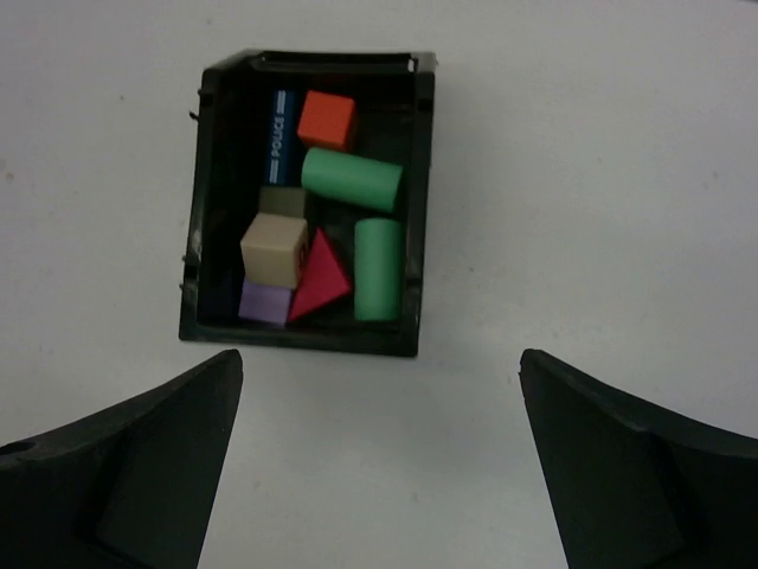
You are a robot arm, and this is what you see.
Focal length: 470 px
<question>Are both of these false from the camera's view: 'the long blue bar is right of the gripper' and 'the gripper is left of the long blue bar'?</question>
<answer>yes</answer>
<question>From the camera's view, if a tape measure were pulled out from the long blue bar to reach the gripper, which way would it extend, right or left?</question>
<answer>right</answer>
